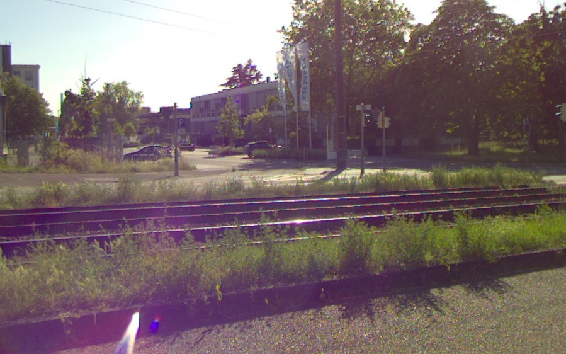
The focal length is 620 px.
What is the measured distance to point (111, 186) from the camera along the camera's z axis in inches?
533

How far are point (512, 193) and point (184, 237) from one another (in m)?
10.7

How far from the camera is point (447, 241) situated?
23.8 ft

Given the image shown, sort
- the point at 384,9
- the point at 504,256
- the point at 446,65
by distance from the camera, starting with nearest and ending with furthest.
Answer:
the point at 504,256 < the point at 446,65 < the point at 384,9

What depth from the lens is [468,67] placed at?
1871 inches

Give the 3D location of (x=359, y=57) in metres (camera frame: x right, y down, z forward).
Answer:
(7.29, -11.20, 60.66)

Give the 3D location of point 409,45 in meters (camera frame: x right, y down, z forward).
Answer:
(10.57, -10.74, 53.15)

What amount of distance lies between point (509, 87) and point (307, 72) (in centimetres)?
2479

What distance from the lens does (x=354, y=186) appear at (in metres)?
16.6

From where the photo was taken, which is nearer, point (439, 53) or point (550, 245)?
point (550, 245)

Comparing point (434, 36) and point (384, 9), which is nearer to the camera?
point (434, 36)

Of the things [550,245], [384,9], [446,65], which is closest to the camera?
[550,245]

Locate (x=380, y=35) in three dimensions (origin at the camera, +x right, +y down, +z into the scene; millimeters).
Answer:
(9524, -13504, 61938)

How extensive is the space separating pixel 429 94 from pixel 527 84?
7.30 meters

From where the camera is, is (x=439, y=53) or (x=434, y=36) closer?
(x=439, y=53)

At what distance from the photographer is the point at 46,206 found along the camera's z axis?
11.8m

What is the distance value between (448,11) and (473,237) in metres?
46.0

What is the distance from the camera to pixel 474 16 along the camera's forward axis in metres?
48.9

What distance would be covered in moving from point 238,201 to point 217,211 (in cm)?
210

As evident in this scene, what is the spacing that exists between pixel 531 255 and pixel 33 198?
887cm

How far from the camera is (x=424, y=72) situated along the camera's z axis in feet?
169

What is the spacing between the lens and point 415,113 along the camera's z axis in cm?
5171

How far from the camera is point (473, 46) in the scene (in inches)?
1901
